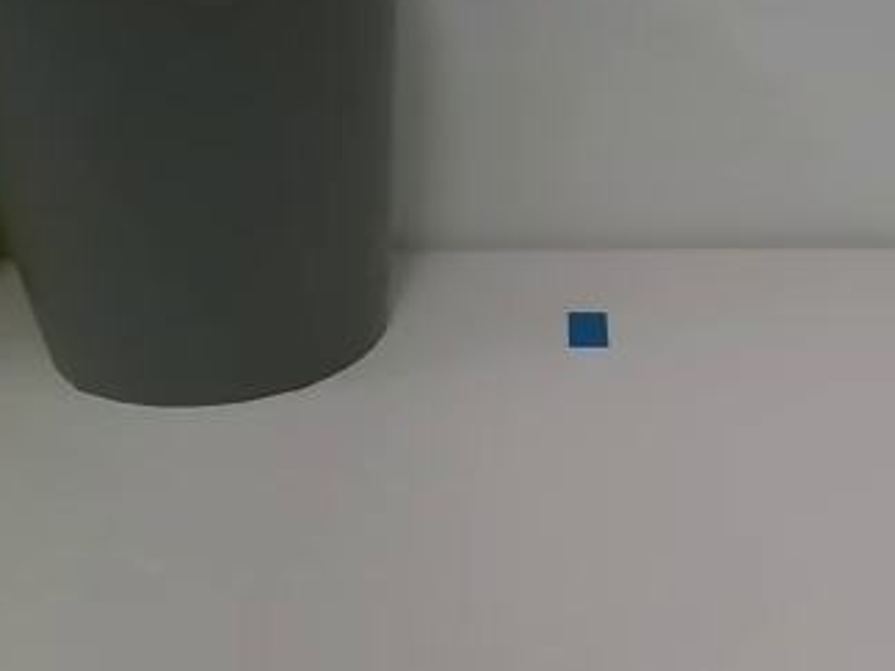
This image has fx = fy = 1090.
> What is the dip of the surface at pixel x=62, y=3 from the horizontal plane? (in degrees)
Roughly 83 degrees.
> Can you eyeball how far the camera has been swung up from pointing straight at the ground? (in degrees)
Roughly 65 degrees.
